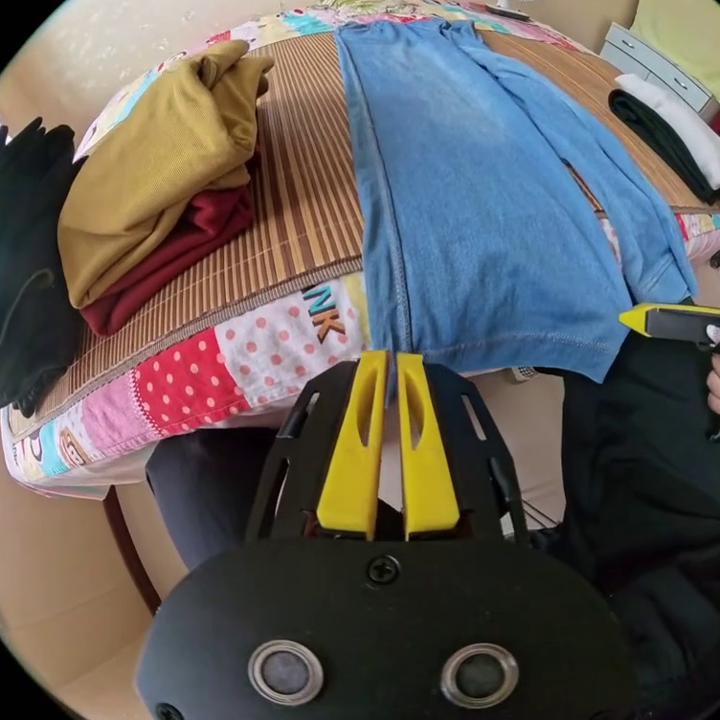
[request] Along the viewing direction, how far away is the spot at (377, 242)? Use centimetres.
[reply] 25.2 cm.
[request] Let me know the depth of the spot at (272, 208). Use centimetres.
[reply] Around 29.2 cm.
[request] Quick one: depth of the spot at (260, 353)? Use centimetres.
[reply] Its depth is about 26.6 cm.
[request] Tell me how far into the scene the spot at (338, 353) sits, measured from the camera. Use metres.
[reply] 0.273 m or so.
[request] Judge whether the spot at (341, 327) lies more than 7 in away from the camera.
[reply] Yes
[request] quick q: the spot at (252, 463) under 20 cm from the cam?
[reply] No
